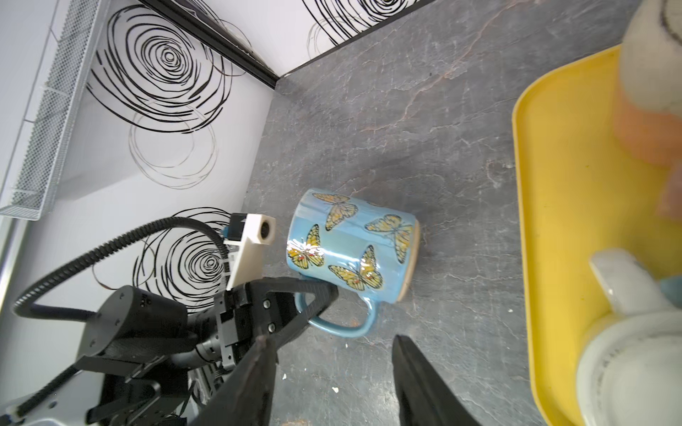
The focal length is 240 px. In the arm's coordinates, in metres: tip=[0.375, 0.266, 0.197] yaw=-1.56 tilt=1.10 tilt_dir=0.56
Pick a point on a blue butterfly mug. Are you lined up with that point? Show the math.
Blue butterfly mug: at (351, 251)
Going straight down, the gripper lands at: (477, 329)
Error right in the image ≈ -0.048 m
Error up in the image ≈ 0.058 m
Image right, in the arm's axes = (cos(yaw), sin(yaw)) = (cos(-1.56), sin(-1.56)) = (0.011, -1.000)
Image up, in the arm's axes = (-sin(yaw), cos(yaw)) = (1.000, 0.011)
Move = error right * image right + error up * image up = -0.048 * (0.011, -1.000) + 0.058 * (1.000, 0.011) = (0.057, 0.049) m
New position = tip + move = (0.375, 0.266) + (0.057, 0.049) = (0.432, 0.315) m
Distance to move = sqrt(0.057^2 + 0.049^2) = 0.075 m
Lined up (within 0.02 m)? 0.075 >= 0.02, so no
